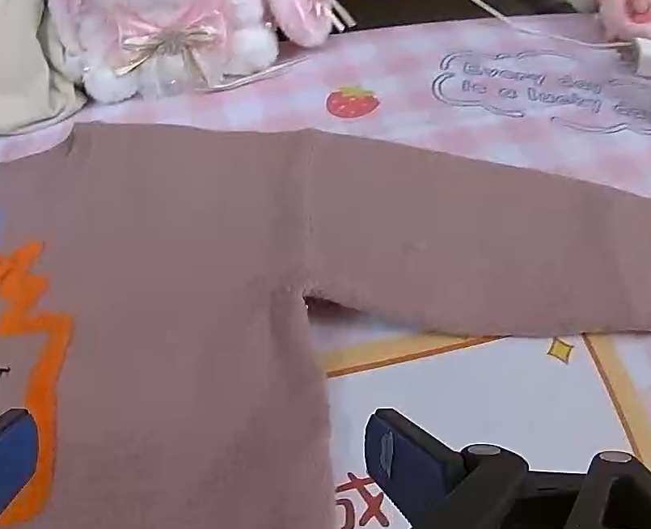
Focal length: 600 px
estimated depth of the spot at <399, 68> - 452 mm
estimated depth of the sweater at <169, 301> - 300 mm
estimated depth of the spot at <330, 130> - 404 mm
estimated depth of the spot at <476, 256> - 316 mm
